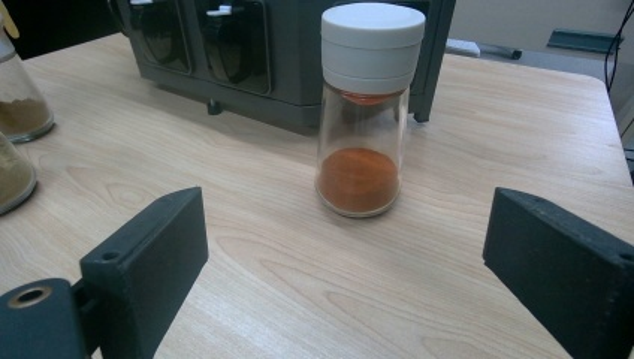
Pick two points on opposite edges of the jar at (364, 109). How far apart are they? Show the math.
True size ≈ 4.6 cm
Edge pixels: (321, 108), (406, 111)
Size in the image = √((406 - 321)² + (111 - 108)²) = 85 px
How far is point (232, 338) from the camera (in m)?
0.154
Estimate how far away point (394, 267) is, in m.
0.185
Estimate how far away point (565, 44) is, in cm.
130.0
